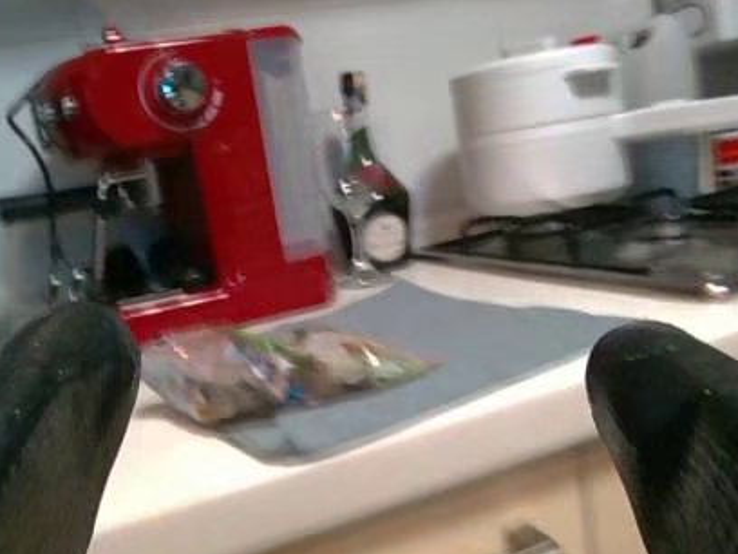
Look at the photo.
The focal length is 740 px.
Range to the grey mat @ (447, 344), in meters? 0.470m
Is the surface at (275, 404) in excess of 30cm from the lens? yes
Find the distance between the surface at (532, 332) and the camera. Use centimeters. 47.3cm
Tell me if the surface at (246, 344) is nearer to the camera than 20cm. no
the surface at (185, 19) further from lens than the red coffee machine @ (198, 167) yes
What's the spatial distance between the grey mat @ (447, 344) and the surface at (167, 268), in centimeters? 36.8cm
